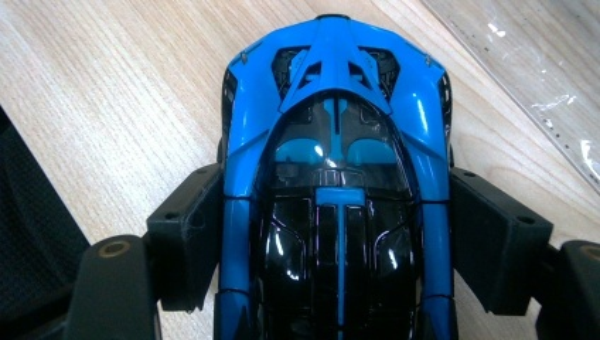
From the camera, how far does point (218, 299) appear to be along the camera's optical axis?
72 millimetres

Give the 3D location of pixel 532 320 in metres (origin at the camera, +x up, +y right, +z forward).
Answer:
(-0.043, 0.067, 0.087)

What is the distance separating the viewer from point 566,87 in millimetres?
113

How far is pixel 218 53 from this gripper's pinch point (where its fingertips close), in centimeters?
6.7

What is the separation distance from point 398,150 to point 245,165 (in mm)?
42

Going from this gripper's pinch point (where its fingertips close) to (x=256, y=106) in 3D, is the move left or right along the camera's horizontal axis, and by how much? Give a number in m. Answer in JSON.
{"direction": "left", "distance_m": 0.020}

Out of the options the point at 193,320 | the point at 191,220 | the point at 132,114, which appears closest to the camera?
the point at 191,220

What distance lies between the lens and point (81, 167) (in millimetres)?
111

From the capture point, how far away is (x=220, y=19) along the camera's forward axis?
12.0 cm

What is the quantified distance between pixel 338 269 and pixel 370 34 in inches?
2.88

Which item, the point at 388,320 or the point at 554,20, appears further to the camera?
the point at 554,20

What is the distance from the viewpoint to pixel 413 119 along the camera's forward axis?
8.7cm

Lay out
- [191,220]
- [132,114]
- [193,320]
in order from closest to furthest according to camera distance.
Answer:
[191,220], [193,320], [132,114]

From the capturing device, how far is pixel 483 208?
0.068 metres

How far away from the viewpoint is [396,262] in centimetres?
6.4

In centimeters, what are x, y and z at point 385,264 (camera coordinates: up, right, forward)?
(-1.9, 1.8, 6.4)

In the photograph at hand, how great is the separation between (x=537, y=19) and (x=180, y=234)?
0.483 feet

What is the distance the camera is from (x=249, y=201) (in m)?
0.074

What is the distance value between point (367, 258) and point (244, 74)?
6.1 centimetres

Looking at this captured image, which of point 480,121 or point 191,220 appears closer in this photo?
point 191,220

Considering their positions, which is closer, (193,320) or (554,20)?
(193,320)

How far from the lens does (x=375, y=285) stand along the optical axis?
6.3cm

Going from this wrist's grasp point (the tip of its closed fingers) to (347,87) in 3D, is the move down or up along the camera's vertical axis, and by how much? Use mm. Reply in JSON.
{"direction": "up", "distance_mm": 32}

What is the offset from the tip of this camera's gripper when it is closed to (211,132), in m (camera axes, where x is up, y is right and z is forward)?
(0.022, -0.041, 0.000)

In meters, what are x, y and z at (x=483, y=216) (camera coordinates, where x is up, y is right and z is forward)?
(-0.010, 0.041, 0.068)
